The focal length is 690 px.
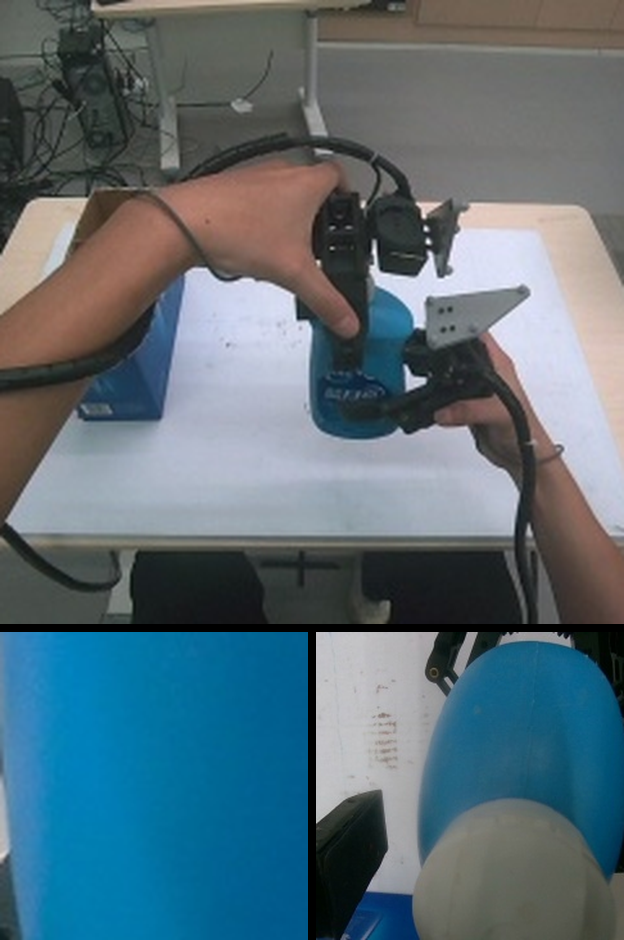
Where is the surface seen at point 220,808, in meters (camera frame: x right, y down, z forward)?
(0.005, 0.002, 0.048)

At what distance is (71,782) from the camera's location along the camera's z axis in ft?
0.18

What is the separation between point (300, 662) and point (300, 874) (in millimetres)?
15

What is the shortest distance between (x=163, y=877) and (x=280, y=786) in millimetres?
12

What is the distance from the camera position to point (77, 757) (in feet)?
0.17

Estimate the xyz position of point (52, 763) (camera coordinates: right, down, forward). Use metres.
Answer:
(-0.008, -0.002, 0.055)

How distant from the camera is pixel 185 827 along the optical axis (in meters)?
0.05

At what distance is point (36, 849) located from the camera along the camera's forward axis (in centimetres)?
6.0

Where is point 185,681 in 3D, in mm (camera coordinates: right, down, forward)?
(2, -7, 46)

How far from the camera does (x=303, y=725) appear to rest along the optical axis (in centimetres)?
4.5

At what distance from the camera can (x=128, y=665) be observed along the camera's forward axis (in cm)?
4.8

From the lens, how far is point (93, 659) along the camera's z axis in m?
0.05

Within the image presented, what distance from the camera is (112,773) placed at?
0.168 feet

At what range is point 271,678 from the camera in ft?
0.15
